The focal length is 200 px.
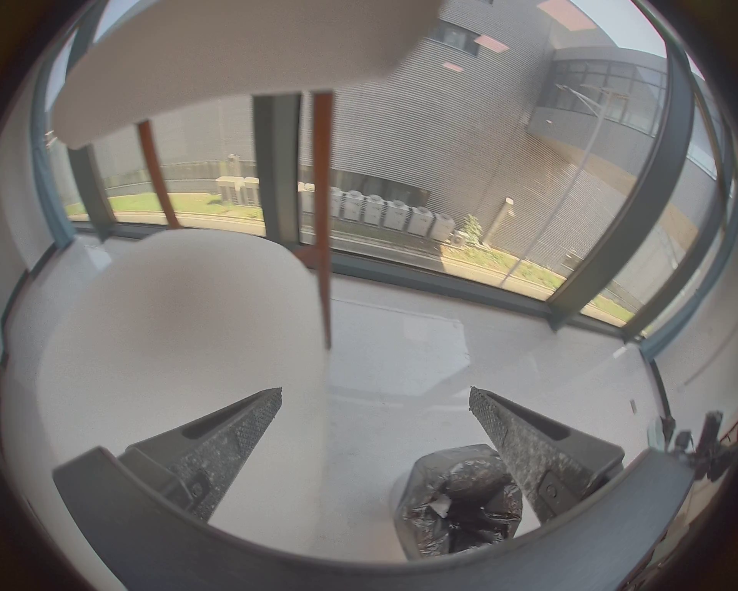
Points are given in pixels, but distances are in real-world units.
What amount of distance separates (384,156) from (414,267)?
0.463 m

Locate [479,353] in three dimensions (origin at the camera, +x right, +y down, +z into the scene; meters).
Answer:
(0.429, 0.226, 0.702)

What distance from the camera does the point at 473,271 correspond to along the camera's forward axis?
2.997 feet

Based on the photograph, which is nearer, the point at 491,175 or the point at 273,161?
the point at 273,161

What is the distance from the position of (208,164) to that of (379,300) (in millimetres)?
891

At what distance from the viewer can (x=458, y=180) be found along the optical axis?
627 millimetres

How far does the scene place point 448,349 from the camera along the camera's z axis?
0.691 metres

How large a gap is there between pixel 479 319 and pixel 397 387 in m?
0.496

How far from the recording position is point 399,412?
0.529 m

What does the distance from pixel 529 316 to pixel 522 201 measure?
2.003ft

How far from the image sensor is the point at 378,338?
2.200 feet

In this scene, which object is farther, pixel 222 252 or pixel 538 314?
pixel 538 314

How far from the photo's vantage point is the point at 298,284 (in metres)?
0.217

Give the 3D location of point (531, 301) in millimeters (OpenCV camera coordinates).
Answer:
(920, 30, 939)

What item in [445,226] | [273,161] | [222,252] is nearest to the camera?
[222,252]

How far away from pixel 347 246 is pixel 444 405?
71.0 centimetres

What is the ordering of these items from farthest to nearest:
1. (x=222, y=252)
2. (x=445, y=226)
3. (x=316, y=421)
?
(x=445, y=226), (x=222, y=252), (x=316, y=421)

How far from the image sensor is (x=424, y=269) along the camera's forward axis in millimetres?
867

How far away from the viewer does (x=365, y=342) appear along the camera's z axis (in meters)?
0.652

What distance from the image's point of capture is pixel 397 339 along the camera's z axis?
0.680 metres

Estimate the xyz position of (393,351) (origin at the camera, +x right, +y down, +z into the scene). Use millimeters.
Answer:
(81, 185, 651)

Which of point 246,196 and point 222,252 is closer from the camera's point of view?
point 222,252

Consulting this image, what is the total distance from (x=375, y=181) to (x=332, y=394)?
0.715 metres
